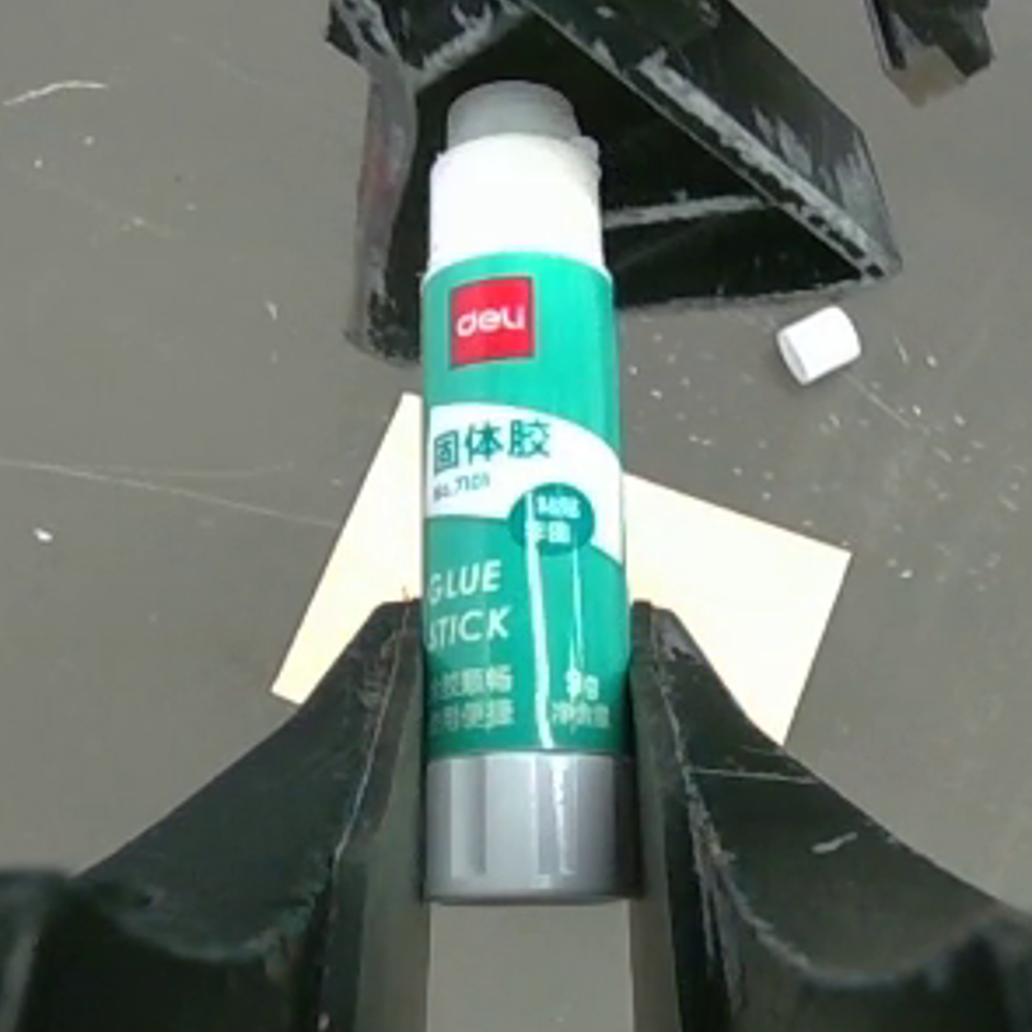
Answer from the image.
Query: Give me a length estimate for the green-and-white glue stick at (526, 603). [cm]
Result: 8.2 centimetres.
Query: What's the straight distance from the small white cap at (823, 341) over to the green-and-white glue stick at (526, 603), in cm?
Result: 35.0 centimetres.
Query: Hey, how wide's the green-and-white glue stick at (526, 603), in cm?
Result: 1.9 centimetres.
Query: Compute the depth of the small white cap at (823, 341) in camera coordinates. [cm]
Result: 45.7 centimetres.
